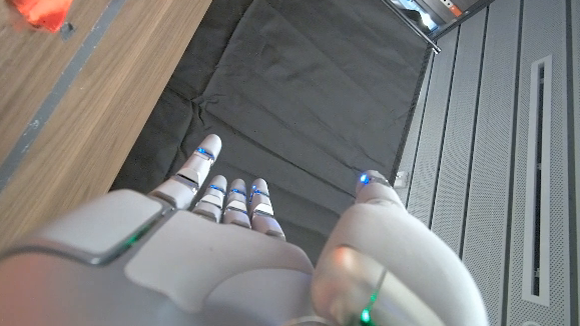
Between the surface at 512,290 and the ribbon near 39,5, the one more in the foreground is the ribbon near 39,5.
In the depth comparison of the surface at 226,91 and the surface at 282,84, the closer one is the surface at 226,91.
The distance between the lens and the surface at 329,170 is 0.797 metres.
